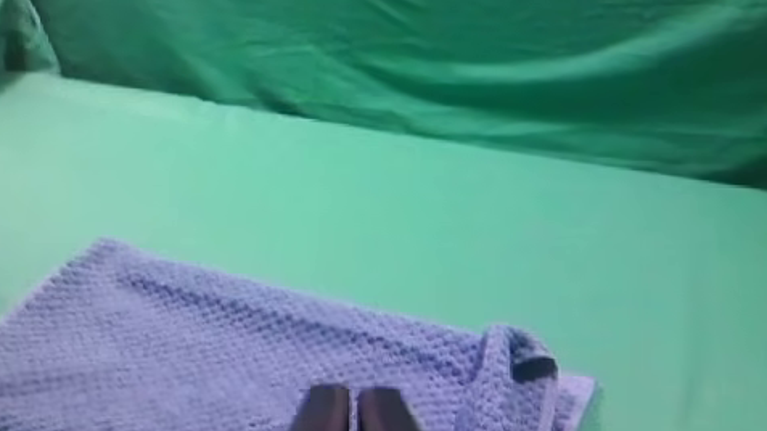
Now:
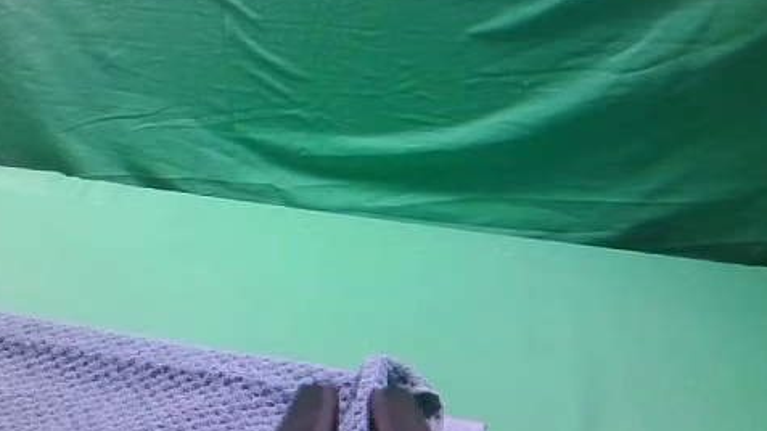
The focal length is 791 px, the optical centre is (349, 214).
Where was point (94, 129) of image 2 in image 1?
[222, 53]
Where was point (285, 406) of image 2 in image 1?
[420, 365]
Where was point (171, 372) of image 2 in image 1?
[322, 328]
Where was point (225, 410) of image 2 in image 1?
[370, 367]
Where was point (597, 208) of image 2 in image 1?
[714, 140]
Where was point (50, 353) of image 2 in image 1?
[220, 304]
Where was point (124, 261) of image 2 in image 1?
[263, 196]
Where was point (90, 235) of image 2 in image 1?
[230, 167]
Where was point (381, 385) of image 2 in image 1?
[505, 355]
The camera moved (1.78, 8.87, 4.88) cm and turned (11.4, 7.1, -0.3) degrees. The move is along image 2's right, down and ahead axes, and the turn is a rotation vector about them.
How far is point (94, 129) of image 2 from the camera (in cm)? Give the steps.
In image 1: (222, 53)
Lens distortion: small
With the camera's turn undone = (222, 53) rotated by (-11.4, -7.1, 0.3) degrees = (123, 210)
Shift in y = 210 − 129 = 81 px
Pixels from centre = 210 − 214 = -4 px
Depth = (focal length × move down − pixels from centre × move ahead) ÷ shift = (791 × 8.87 − (-4) × 4.88) ÷ 81 = (7016.17 − (-19.52)) ÷ 81 = 7035.69 ÷ 81 = 86.9 cm
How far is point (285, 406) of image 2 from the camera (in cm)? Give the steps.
In image 1: (420, 365)
Lens distortion: small
With the camera's turn undone = (420, 365) rotated by (-11.4, -7.1, 0.3) degrees = (322, 536)
Shift in y = 536 − 406 = 130 px
Pixels from centre = 536 − 214 = 322 px
Depth = (focal length × move down − pixels from centre × move ahead) ÷ shift = (791 × 8.87 − 322 × 4.88) ÷ 130 = (7016.17 − 1571.36) ÷ 130 = 5444.81 ÷ 130 = 41.9 cm
